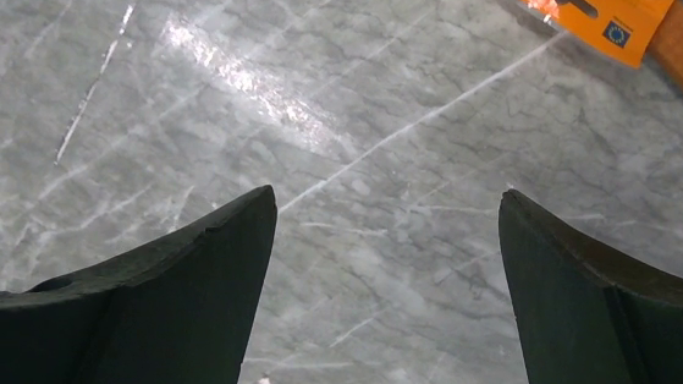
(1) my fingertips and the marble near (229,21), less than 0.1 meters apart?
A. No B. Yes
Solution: A. No
